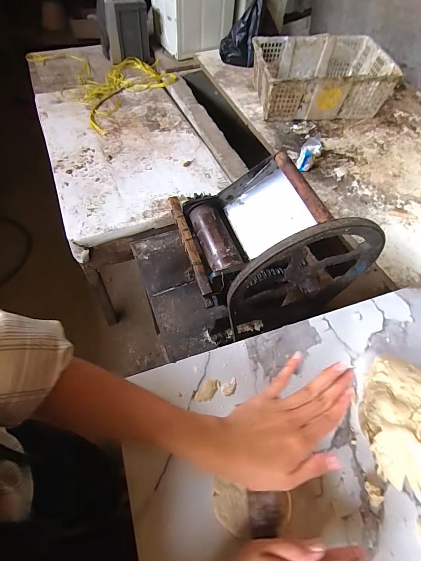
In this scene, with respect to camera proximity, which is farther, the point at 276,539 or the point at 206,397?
the point at 206,397

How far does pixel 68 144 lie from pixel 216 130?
0.559 m

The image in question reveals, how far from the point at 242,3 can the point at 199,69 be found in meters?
0.400

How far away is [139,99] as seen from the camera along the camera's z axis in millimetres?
1230

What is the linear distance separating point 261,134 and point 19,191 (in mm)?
1633

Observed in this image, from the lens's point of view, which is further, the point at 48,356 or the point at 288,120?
the point at 288,120

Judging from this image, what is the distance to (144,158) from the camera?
40.29 inches

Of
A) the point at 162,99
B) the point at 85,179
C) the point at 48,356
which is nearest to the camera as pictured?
the point at 48,356

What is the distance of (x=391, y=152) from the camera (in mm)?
1048

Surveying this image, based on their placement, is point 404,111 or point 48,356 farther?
point 404,111

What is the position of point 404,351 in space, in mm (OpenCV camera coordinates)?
(268, 94, 456)

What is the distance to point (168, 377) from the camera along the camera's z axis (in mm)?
417

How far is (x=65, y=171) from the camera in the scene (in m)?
0.956

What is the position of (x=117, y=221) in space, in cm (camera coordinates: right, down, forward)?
(-28.1, -18.0, 86.2)

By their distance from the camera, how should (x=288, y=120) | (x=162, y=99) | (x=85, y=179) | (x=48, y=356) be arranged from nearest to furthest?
(x=48, y=356), (x=85, y=179), (x=288, y=120), (x=162, y=99)

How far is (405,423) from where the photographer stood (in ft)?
1.147

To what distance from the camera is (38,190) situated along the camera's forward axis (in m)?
1.866

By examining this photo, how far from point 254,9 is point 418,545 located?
5.419 feet

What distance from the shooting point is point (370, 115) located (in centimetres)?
112.9

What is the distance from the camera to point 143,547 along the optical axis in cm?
33.0

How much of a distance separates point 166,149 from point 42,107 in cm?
58.9

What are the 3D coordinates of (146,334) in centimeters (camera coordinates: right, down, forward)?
(-28.7, 22.4, 133.3)

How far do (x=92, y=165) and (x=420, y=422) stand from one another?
41.37 inches
